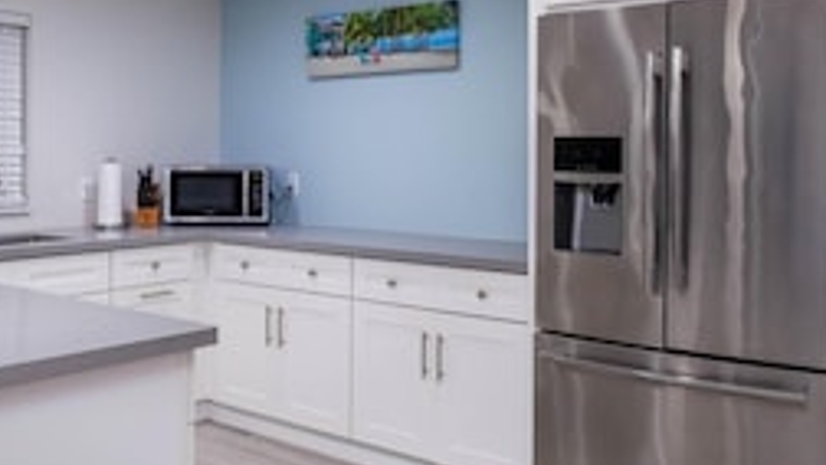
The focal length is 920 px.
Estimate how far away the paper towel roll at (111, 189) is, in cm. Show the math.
Edges: (109, 157), (109, 230)
Real size ≈ 36.7 cm
Size in pixels = 230 - 157 = 73 px
Depth = focal length × real size / size in pixels = 920 × 36.7 / 73 = 462.5 cm
